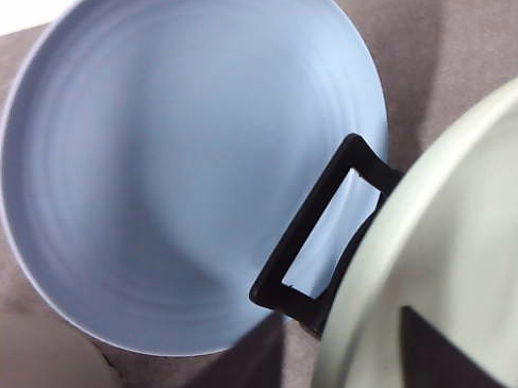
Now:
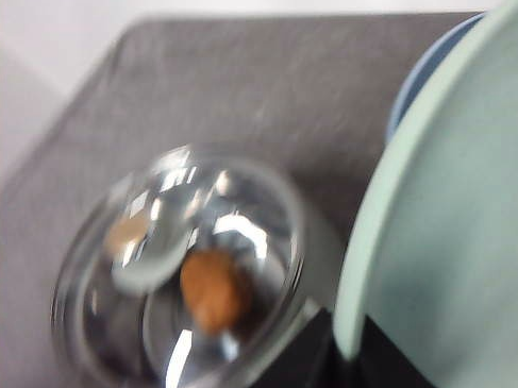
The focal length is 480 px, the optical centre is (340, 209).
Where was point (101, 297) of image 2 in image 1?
out of view
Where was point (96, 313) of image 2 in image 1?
out of view
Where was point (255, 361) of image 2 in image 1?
out of view
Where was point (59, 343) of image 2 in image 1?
out of view
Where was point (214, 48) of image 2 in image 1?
out of view
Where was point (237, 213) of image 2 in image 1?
out of view
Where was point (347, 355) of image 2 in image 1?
on the gripper
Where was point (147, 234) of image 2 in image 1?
out of view
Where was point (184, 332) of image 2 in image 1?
out of view
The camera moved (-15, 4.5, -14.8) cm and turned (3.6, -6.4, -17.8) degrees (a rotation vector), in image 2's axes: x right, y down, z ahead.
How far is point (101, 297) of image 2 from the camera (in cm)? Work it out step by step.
Match in image 1: out of view, so can't triangulate
Estimated depth: about 44.4 cm
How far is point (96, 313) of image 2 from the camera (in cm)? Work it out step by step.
Match in image 1: out of view, so can't triangulate
Estimated depth: about 43.6 cm
